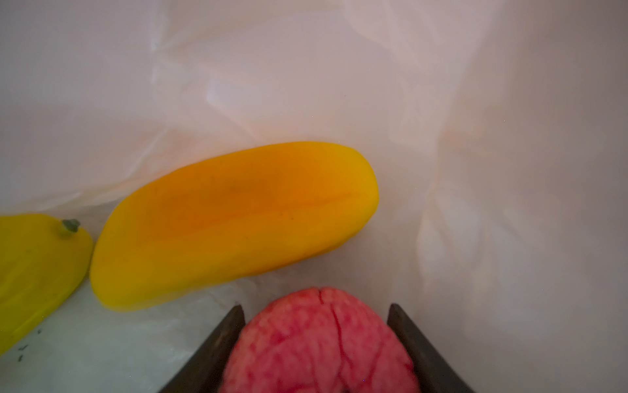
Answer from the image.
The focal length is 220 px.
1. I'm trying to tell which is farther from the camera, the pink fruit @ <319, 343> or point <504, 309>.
point <504, 309>
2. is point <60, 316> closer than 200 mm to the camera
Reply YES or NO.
YES
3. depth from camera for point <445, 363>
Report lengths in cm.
6.0 cm
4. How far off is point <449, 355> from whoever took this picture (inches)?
4.5 in
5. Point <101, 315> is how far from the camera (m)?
0.105 m
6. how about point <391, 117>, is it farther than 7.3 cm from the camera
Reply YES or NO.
YES
